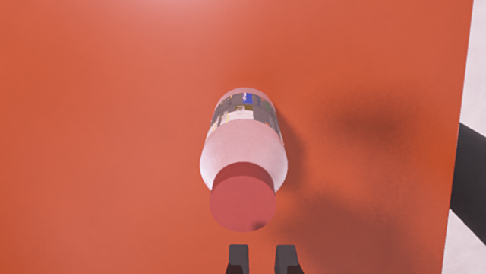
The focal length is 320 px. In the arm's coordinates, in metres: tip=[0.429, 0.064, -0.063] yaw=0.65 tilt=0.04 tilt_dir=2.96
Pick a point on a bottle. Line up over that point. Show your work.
Bottle: at (244, 160)
Going straight down, the gripper lands at: (259, 211)
Gap right in the picture ≈ -0.007 m
Gap up in the picture ≈ 0.018 m
Picture right, in the arm's axes = (cos(yaw), sin(yaw)) = (cos(0.65), sin(0.65)) = (0.796, 0.605)
Picture up, in the arm's axes = (-sin(yaw), cos(yaw)) = (-0.605, 0.796)
Move = gap right × picture right + gap up × picture up = -0.007 × (0.796, 0.605) + 0.018 × (-0.605, 0.796) = (-0.016, 0.010) m
New position = tip + move = (0.429, 0.064) + (-0.016, 0.010) = (0.413, 0.074) m
Length of the move = √((-0.016)² + 0.010²) = 0.019 m
Lined up before the move (within 0.02 m)? 0.019 < 0.02, so yes
